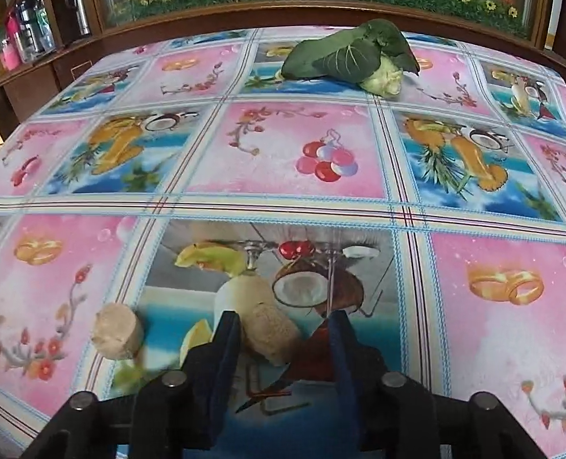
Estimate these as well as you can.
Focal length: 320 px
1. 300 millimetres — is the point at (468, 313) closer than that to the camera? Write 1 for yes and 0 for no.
1
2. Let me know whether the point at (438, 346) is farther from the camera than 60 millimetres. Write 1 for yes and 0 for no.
1
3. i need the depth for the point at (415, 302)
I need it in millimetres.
approx. 131 millimetres
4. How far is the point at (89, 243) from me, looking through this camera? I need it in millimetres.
approx. 164 millimetres
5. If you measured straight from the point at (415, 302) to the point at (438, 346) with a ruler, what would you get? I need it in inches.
approx. 0.9 inches
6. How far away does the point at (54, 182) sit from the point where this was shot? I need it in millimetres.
approx. 211 millimetres
